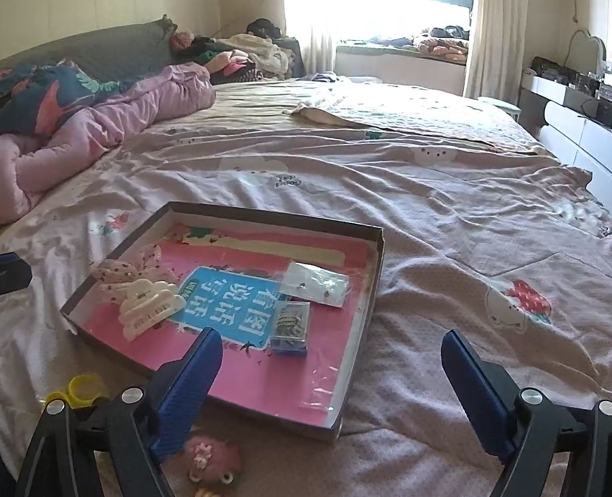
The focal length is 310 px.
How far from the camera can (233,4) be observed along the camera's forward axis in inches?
87.87

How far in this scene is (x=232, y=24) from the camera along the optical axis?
2346 mm

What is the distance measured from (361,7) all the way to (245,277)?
300.6 centimetres

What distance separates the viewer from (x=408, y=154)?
56.8cm

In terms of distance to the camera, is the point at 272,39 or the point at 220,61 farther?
the point at 272,39

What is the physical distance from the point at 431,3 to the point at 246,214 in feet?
10.130

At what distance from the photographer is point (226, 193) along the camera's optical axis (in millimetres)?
497

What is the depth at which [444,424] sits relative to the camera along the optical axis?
0.175 m

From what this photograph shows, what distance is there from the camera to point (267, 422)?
186 millimetres

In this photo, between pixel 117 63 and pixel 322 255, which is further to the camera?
pixel 117 63

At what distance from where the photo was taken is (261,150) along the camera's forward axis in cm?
63.6

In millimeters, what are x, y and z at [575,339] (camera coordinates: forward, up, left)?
(204, -92, -267)

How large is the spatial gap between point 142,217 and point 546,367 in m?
0.566

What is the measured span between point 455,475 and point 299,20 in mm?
3036

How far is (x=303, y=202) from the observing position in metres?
0.457

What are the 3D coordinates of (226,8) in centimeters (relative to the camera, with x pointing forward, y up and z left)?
(226.4, 239.1, 85.4)

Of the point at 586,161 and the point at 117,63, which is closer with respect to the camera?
the point at 586,161
